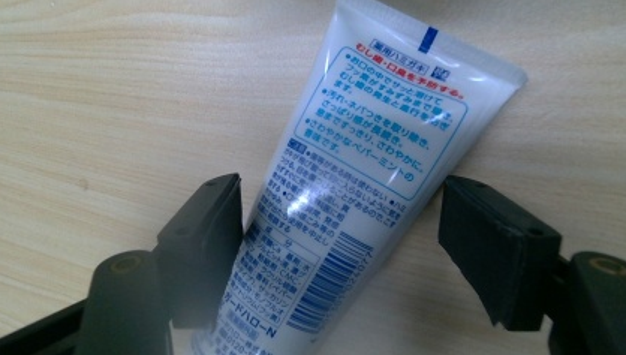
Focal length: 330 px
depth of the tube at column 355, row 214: 9.4 centimeters
